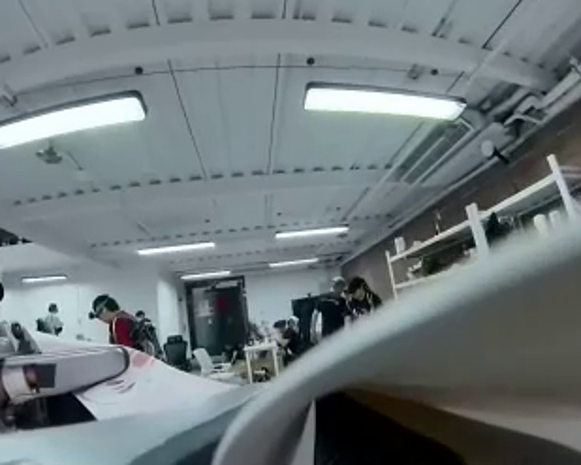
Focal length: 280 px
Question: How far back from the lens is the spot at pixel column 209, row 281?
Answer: Approximately 166.5 inches

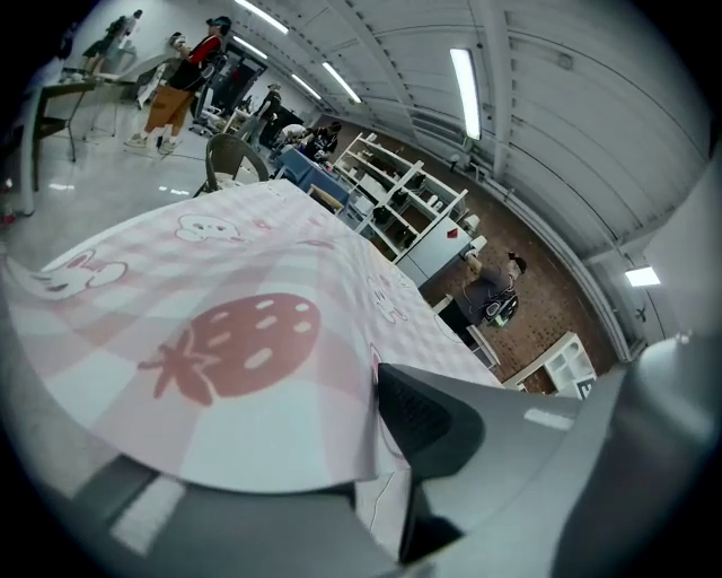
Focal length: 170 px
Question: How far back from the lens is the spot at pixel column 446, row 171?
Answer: Approximately 110.9 inches

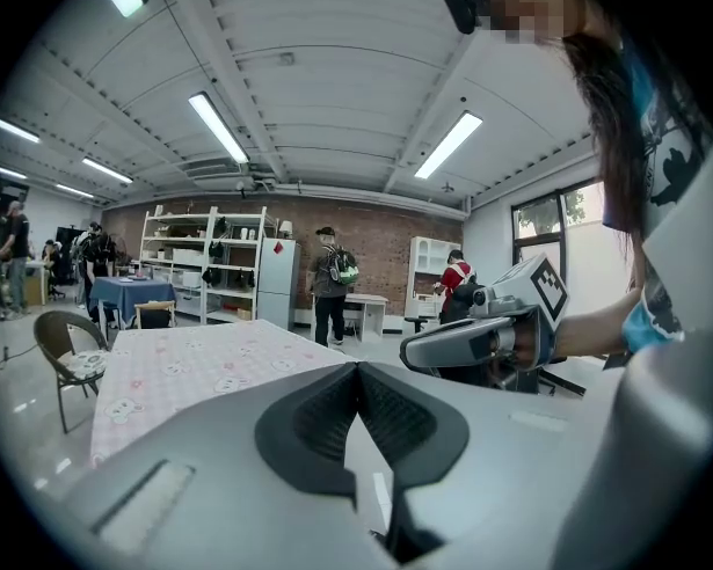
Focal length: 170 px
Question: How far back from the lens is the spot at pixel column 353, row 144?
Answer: Approximately 79.5 inches

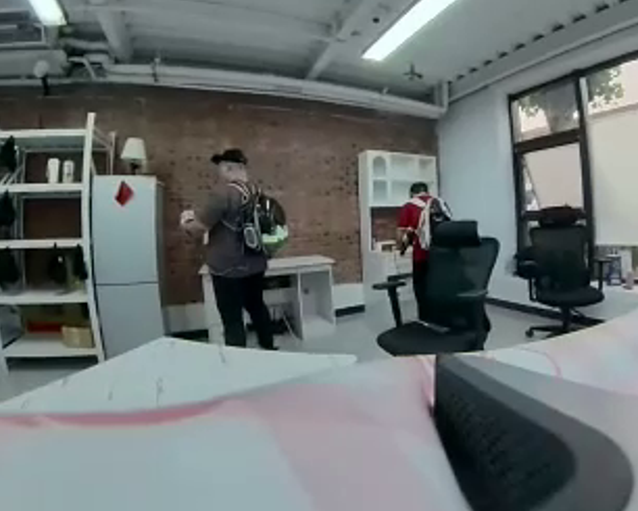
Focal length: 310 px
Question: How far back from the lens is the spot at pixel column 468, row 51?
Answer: Approximately 103.5 inches

